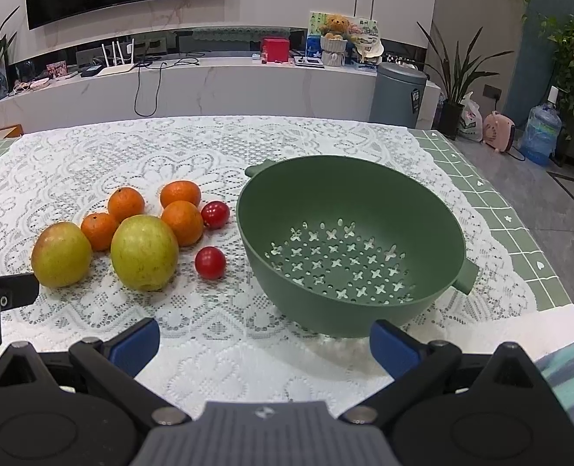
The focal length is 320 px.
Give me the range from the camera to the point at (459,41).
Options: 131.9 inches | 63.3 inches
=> 63.3 inches
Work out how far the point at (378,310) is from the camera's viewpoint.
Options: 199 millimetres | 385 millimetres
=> 199 millimetres
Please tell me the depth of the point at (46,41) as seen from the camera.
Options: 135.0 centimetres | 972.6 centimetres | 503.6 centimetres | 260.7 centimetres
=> 135.0 centimetres
